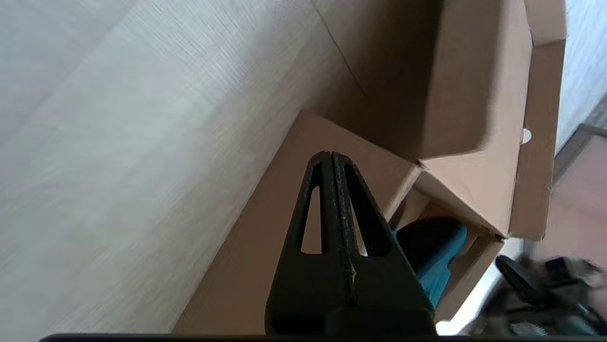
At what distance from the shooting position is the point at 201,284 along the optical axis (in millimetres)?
288

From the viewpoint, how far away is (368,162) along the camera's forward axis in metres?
0.229

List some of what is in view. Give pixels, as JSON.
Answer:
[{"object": "shoe", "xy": [436, 258]}, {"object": "box wall", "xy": [266, 237]}]

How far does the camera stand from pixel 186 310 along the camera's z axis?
28.8cm
